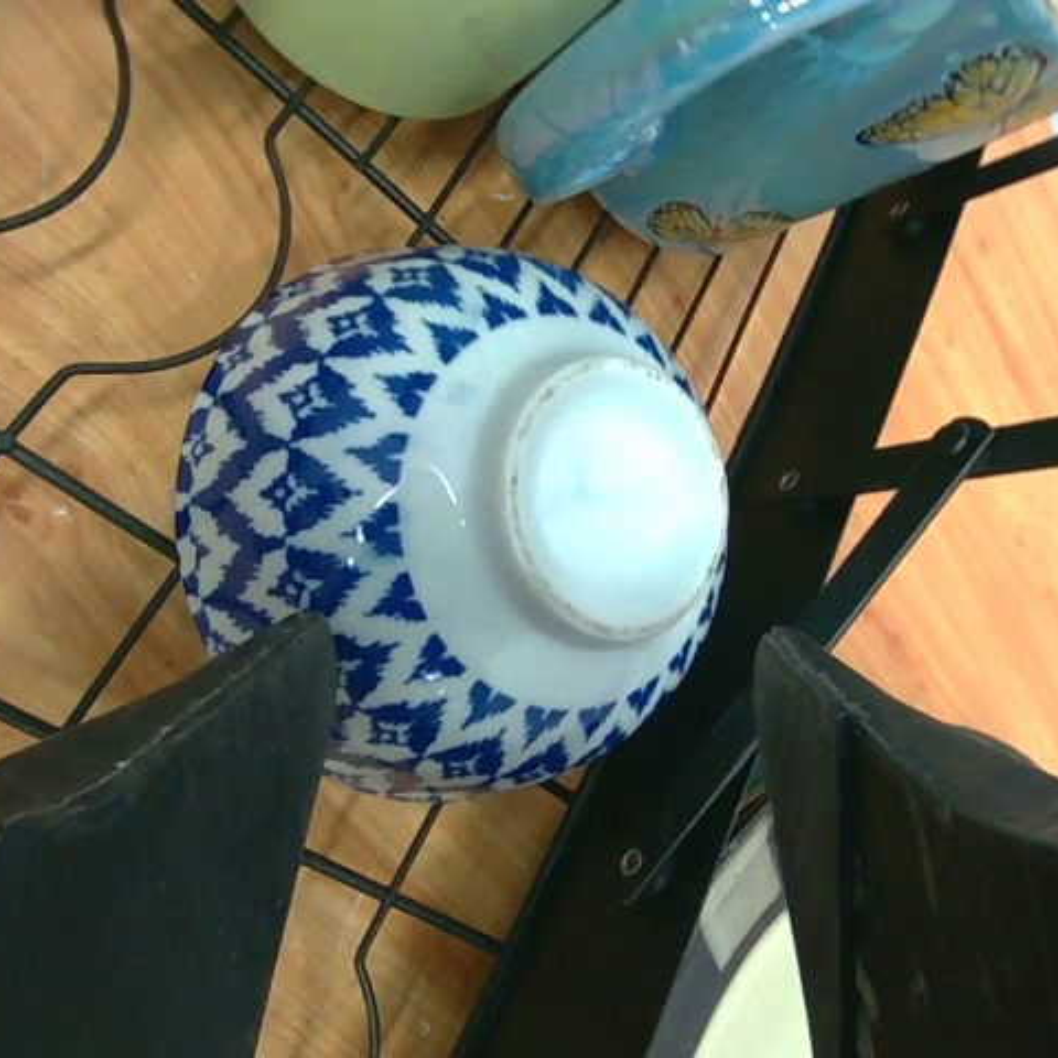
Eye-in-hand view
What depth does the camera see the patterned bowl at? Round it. 15 cm
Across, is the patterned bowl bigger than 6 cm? yes
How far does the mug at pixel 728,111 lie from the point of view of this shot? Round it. 19 cm
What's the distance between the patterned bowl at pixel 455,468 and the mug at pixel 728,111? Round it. 10 cm
